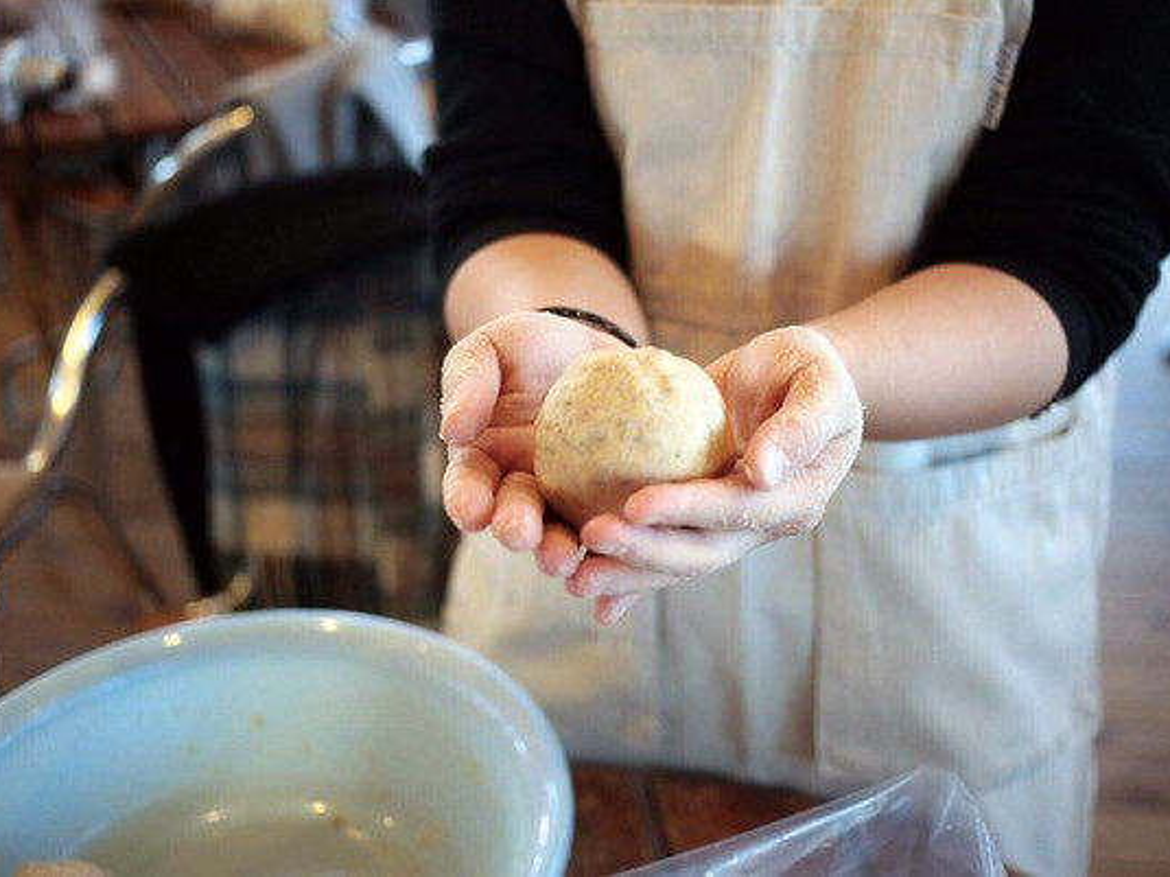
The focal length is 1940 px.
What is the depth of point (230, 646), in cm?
95.0
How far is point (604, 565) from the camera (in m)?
0.84
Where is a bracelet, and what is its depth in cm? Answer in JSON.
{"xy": [591, 322], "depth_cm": 101.4}
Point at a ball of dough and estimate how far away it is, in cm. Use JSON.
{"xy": [626, 429], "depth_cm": 90.1}
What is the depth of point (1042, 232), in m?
1.03
